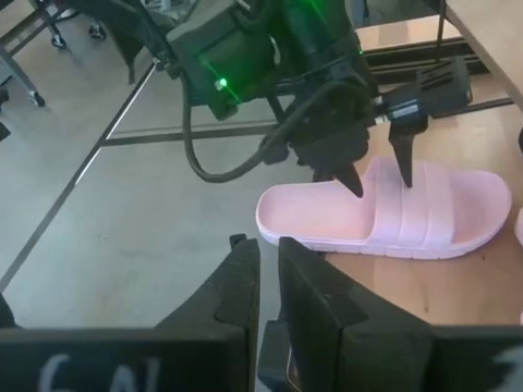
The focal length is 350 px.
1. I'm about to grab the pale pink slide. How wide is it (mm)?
104 mm
